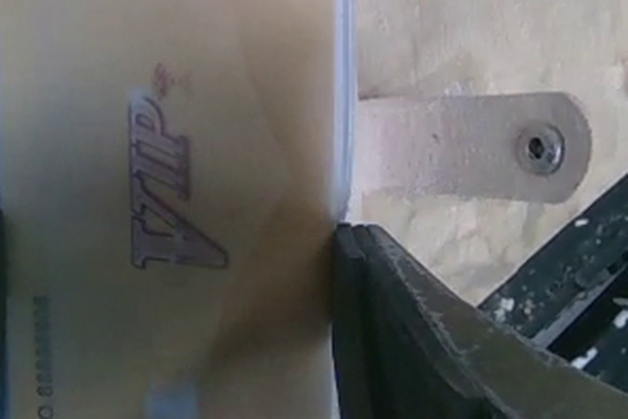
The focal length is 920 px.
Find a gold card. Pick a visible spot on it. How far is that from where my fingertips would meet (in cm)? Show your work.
Where the fingertips would meet: pixel (171, 240), depth ≈ 14.8 cm
Gold card: pixel (163, 51), depth ≈ 14.2 cm
Forward = object depth - fingertip depth = 14.2 - 14.8 = -0.6 cm
Right of the fingertips ≈ -0.1 cm
Down from the fingertips ≈ -3.0 cm
Straight-line distance = √(forward² + right² + down²) = √((-0.6)² + (-0.1)² + (-3.0)²) = 3.1 cm
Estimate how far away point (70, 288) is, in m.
0.145
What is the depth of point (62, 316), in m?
0.146
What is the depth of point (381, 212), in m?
0.208
